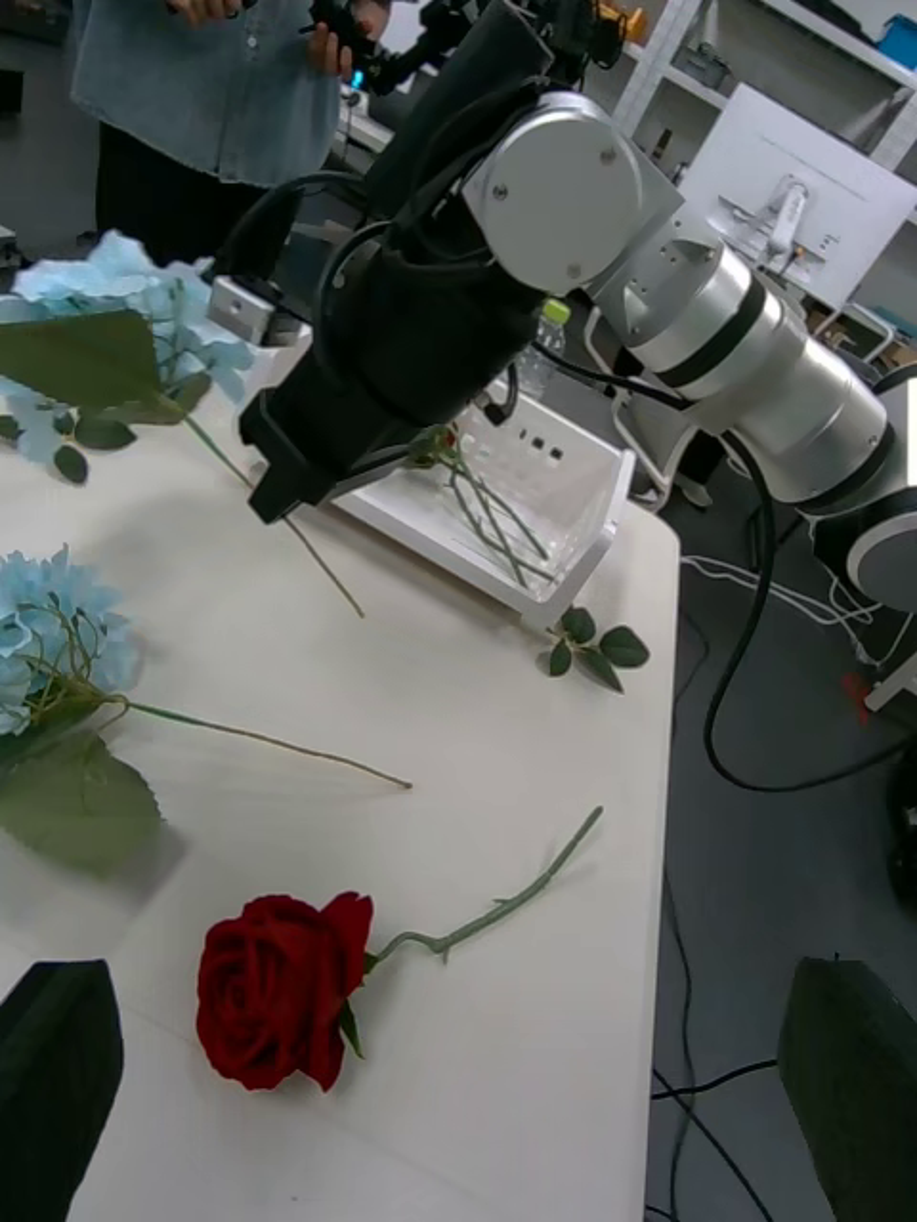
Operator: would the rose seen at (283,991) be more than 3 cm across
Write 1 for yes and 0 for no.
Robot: 1
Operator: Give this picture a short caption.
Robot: A robot arm works over a white table scattered with artificial-looking flowers.
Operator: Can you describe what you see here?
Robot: A silver and black robot arm reaches over a white table holding a red rose, light blue flowers, a sprig of green leaves and a white bin with stems in it, while a person stands in the background of a cluttered workspace.
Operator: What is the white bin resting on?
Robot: The white bin is resting on the white table.
